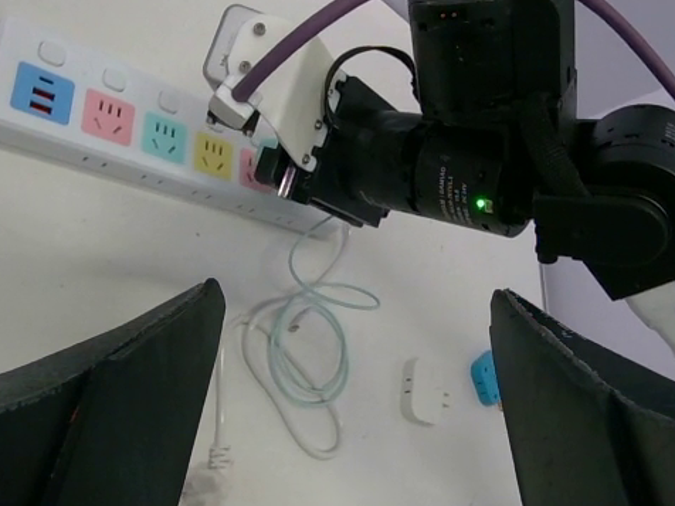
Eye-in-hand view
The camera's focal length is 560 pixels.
Kindly provide the distance between the point at (267, 425) and the point at (562, 19). (in inches)
Answer: 14.6
Kindly provide the distance between the point at (488, 0) and the point at (610, 421). (in inches)
Answer: 7.4
Kindly provide the distance between the point at (563, 158) and the point at (122, 505). (in inches)
Answer: 7.9
I need to know: is the point at (308, 136) over 22 inches from the camera?
Answer: Nope
